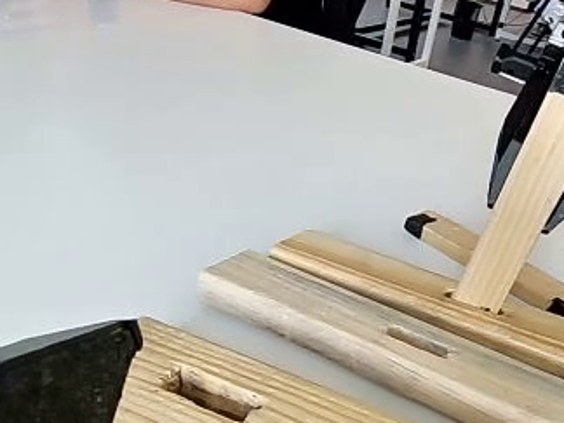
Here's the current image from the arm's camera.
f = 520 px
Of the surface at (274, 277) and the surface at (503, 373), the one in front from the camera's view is the surface at (503, 373).
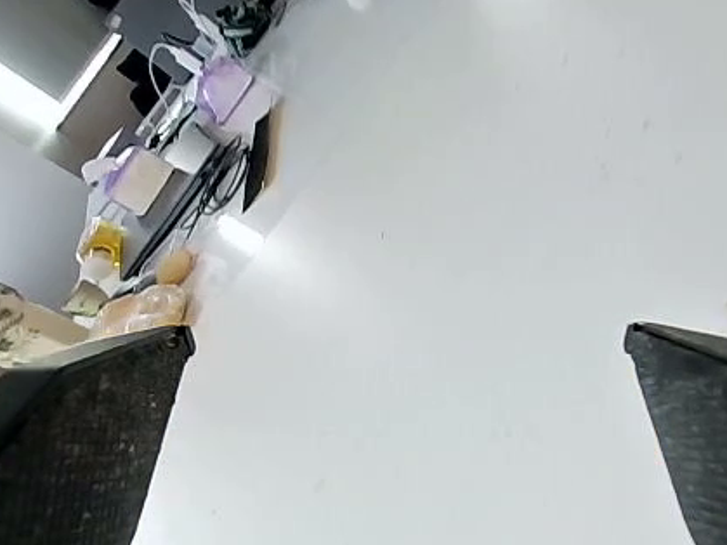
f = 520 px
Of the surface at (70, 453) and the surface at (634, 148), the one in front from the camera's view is the surface at (70, 453).
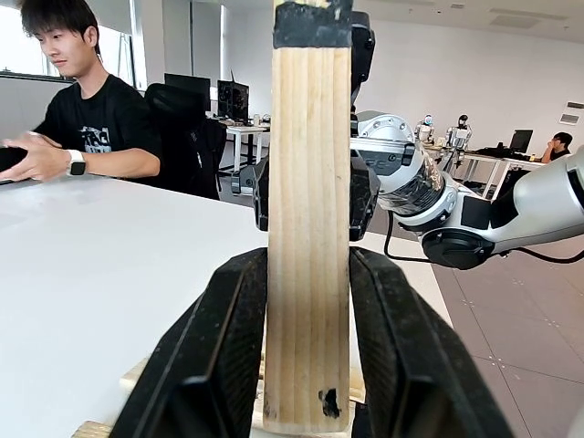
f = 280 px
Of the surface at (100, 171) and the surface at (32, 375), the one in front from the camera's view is the surface at (32, 375).
